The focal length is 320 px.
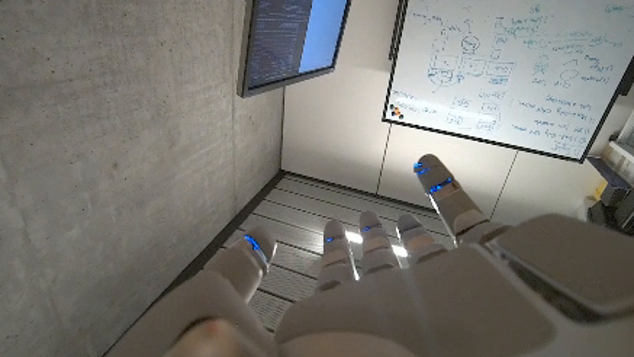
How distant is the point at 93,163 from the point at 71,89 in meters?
0.240

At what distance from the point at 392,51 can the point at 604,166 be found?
1421 mm

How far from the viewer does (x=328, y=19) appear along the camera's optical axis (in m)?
1.109

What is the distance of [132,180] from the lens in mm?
1307

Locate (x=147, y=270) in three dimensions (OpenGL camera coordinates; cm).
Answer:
(-80.6, -40.3, -149.0)

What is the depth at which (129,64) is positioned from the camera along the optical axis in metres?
1.187

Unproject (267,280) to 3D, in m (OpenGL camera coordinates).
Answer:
(-0.280, -0.530, -1.778)

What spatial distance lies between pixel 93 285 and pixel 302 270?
102.1 centimetres

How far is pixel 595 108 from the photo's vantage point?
69.93 inches

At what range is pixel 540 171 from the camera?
2.222 meters

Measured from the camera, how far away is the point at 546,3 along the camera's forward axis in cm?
169.4

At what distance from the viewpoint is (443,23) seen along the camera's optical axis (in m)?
1.874

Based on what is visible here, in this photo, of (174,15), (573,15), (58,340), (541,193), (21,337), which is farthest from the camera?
(541,193)

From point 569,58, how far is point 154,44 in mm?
2024

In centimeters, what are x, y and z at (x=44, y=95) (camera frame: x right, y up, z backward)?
(-79.8, 22.2, -93.0)

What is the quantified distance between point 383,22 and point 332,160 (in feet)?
3.308

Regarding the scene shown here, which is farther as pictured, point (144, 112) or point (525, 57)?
point (525, 57)

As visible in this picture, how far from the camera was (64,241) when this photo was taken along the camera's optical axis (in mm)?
1069

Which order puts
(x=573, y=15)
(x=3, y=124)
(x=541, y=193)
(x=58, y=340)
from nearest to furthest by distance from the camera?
(x=3, y=124) < (x=58, y=340) < (x=573, y=15) < (x=541, y=193)

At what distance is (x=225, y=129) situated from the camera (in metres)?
1.906

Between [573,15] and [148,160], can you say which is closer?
[148,160]

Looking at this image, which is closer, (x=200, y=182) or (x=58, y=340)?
(x=58, y=340)

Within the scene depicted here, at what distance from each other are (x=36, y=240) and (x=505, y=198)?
262.9 centimetres
